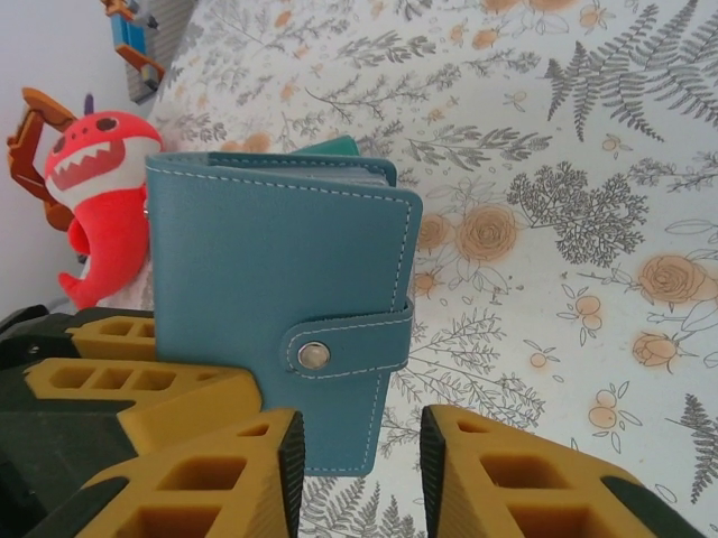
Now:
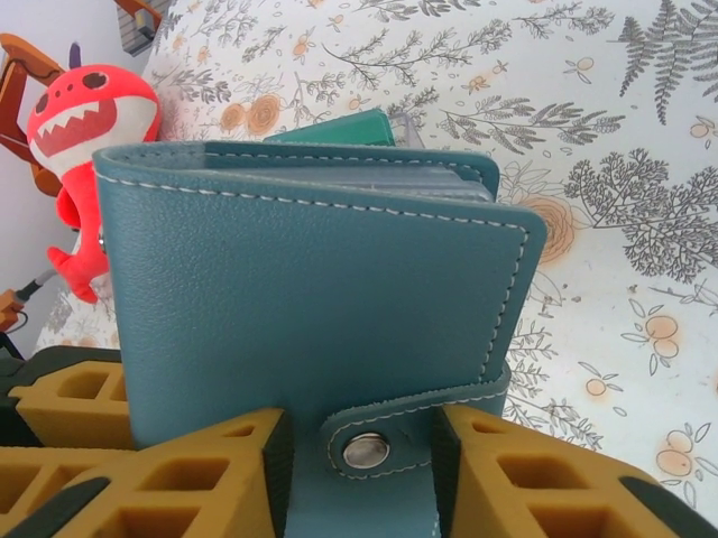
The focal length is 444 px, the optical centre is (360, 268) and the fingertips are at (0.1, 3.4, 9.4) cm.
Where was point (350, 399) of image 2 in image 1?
[303, 317]
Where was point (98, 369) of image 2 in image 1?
[126, 320]
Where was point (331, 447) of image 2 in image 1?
[289, 351]
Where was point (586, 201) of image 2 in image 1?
[524, 206]
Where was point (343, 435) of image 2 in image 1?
[298, 342]
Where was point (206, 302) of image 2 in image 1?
[211, 247]
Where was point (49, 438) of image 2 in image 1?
[97, 356]
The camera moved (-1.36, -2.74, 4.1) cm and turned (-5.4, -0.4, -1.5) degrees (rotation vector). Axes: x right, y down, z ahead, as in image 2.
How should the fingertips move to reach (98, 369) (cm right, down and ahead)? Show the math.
Same point in image 1: (126, 320)
Lens distortion: small
With the camera's turn undone = (126, 320) rotated by (5.4, 0.4, 1.5) degrees = (131, 272)
Disparity in y = 272 − 369 = -97 px
Pixels from centre = 272 − 268 = 4 px
Depth = (focal length × move down − pixels from centre × move ahead) ÷ disparity = (444 × (-2.74) − 4 × 4.1) ÷ (-97) = (-1216.56 − 16.4) ÷ (-97) = -1232.96 ÷ (-97) = 12.7 cm
Right of the camera = (x − centre x) × depth ÷ focal length = (98 − 360) × 12.7 ÷ 444 = -7.5 cm
Down from the camera = (y − centre y) × depth ÷ focal length = (369 − 268) × 12.7 ÷ 444 = 2.9 cm
From the fingertips = (right, down, depth) − fingertips = (-7.5, 2.9, 12.7) − (0.1, 3.4, 9.4) = (-7.6, -0.5, 3.3) cm
Is that point where the fingertips would close? no
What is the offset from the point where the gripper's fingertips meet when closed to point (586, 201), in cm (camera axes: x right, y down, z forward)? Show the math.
Same point in image 1: (524, 206)
Lens distortion: small
With the camera's turn undone = (524, 206) rotated by (5.4, 0.4, 1.5) degrees = (533, 167)
Disparity in x = 533 − 586 = -53 px
Pixels from centre = 533 − 360 = 173 px
Depth = (focal length × move right − pixels from centre × move ahead) ÷ disparity = (444 × (-1.36) − 173 × 4.1) ÷ (-53) = (-603.84 − 709.3) ÷ (-53) = -1313.14 ÷ (-53) = 24.8 cm
Right of the camera = (x − centre x) × depth ÷ focal length = (586 − 360) × 24.8 ÷ 444 = 12.6 cm
Down from the camera = (y − centre y) × depth ÷ focal length = (201 − 268) × 24.8 ÷ 444 = -3.7 cm
From the fingertips = (right, down, depth) − fingertips = (12.6, -3.7, 24.8) − (0.1, 3.4, 9.4) = (12.5, -7.1, 15.4) cm
Is that point where the fingertips would close? no
